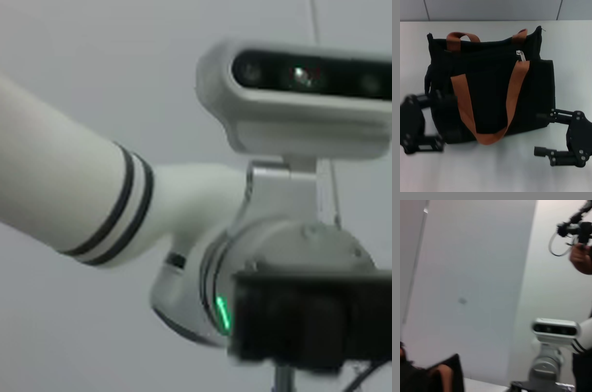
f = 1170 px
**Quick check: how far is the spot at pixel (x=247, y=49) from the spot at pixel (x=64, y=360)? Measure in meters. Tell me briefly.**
0.421 m

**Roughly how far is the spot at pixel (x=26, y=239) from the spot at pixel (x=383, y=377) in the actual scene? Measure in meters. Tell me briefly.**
Approximately 0.275 m.

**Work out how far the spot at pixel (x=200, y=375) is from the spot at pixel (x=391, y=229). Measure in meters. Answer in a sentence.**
They're about 0.173 m apart.

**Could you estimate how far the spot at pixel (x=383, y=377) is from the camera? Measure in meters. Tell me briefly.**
Around 0.860 m.

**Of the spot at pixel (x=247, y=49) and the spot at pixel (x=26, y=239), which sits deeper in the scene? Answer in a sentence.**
That's the spot at pixel (x=26, y=239).

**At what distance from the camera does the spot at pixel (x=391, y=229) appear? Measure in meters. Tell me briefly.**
0.854 m, roughly.

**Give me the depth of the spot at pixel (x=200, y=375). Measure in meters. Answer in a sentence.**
I'd say 0.847 m.

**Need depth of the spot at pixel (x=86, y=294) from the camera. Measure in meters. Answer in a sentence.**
It's about 0.842 m away.

